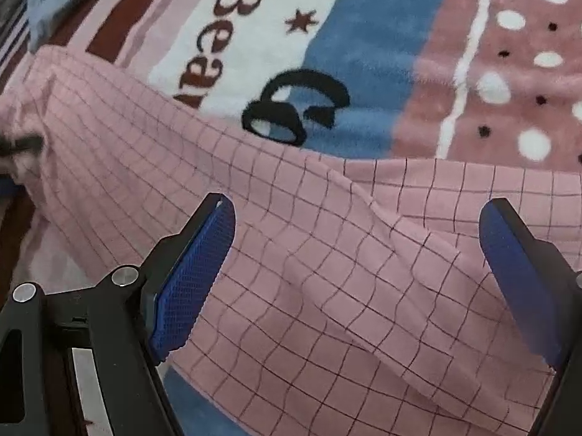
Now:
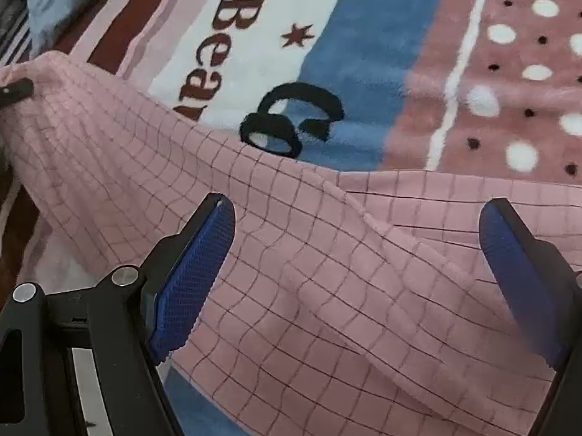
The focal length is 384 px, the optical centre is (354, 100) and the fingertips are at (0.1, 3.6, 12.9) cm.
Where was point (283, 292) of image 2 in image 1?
[287, 287]
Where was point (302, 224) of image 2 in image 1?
[307, 215]
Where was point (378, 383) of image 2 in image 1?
[387, 381]
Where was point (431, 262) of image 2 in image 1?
[442, 254]
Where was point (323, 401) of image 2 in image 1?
[330, 401]
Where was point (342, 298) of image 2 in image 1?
[348, 292]
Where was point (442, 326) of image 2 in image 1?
[453, 320]
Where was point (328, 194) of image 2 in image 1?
[335, 184]
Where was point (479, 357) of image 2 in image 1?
[492, 354]
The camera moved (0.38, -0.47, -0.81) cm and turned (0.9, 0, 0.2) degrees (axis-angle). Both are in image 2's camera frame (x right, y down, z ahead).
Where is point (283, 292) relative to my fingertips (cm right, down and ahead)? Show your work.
Same point in image 1: (287, 287)
Lens distortion: too large to triangulate
Depth ≈ 18.6 cm
Right of the camera ≈ -3.8 cm
Down from the camera ≈ 10.4 cm
From the fingertips = (right, down, depth) − fingertips = (-3.8, 10.4, 18.6) − (0.1, 3.6, 12.9) = (-3.9, 6.8, 5.7) cm
Is that point where the fingertips would close? no
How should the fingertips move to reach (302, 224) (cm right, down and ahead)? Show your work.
Same point in image 1: (307, 215)
Lens distortion: small
With the camera's turn undone = (307, 215) rotated by (-0.9, 0, -0.2) degrees = (307, 222)
Parallax in x = 307 − 302 = 5 px, too small to triangulate
Depth ≈ 21.1 cm
Right of the camera ≈ -2.9 cm
Down from the camera ≈ 7.1 cm
From the fingertips = (right, down, depth) − fingertips = (-2.9, 7.1, 21.1) − (0.1, 3.6, 12.9) = (-3.0, 3.5, 8.2) cm
Is that point where the fingertips would close? no
